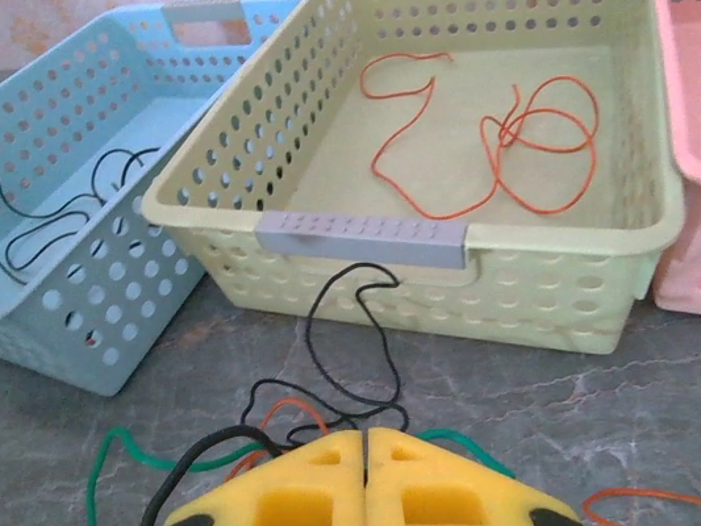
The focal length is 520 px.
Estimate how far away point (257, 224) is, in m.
0.195
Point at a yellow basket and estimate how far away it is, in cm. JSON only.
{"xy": [271, 195], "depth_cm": 31.2}
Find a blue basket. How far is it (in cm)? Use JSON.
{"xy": [80, 316], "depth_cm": 23.0}
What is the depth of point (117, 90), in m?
0.444
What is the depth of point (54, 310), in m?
0.216
